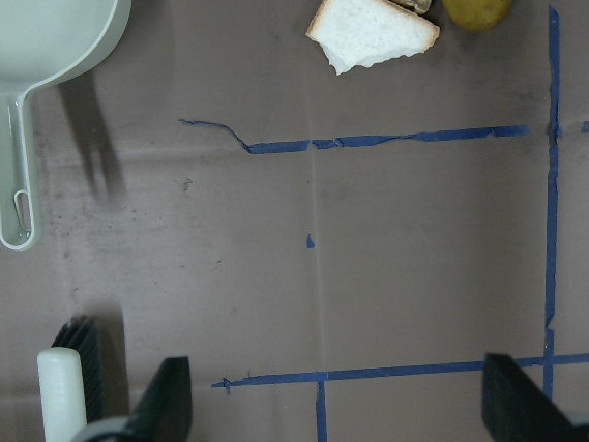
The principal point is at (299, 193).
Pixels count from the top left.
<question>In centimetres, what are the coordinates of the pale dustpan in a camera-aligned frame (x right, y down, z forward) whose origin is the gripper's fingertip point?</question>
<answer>(-24.4, -22.0, 28.1)</answer>
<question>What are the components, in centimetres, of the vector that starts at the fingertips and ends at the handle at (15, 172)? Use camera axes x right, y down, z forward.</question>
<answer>(-24.3, -7.5, 23.0)</answer>
